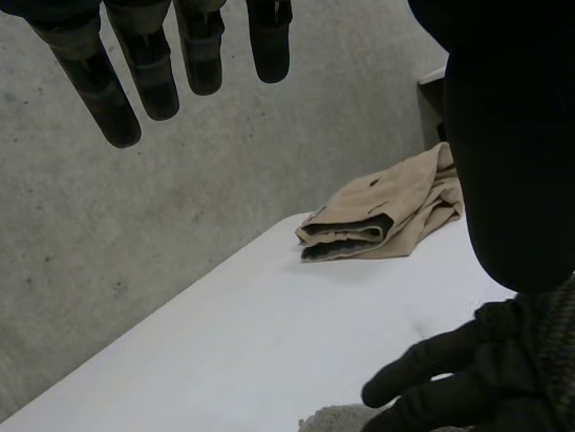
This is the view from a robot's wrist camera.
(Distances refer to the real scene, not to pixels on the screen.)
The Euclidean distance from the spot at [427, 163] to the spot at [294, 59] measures 0.640 m.
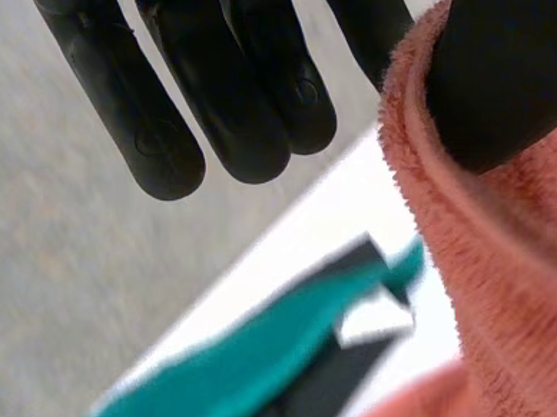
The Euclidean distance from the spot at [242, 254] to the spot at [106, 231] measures 0.161 m.
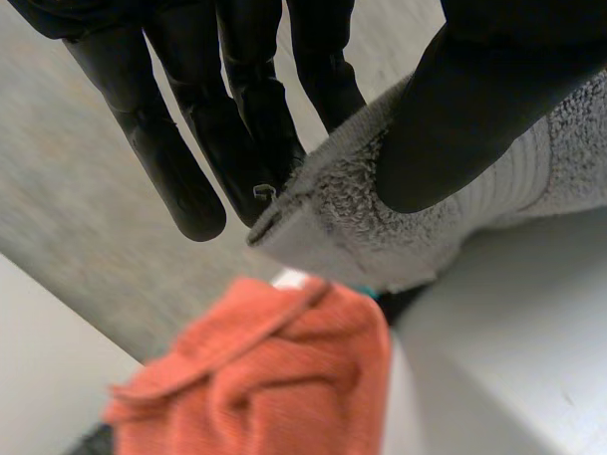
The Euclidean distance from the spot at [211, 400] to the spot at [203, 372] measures 0.031 m.
